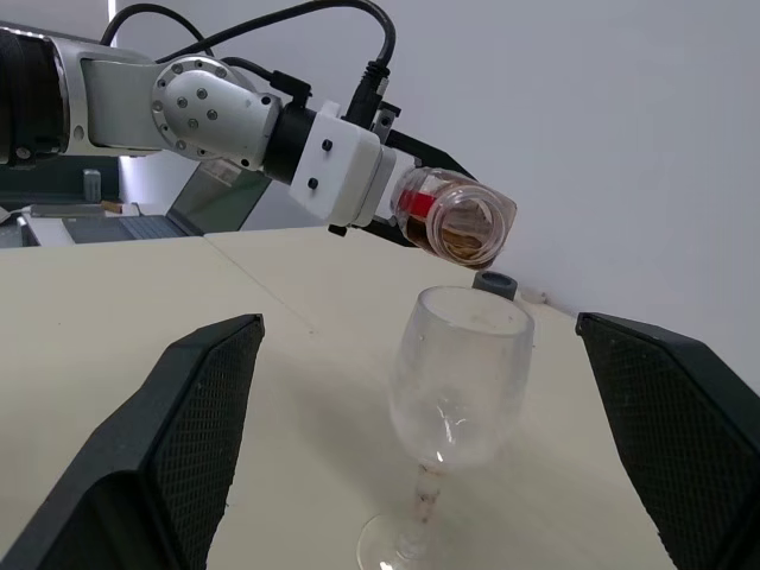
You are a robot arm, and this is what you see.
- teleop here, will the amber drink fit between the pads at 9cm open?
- Yes
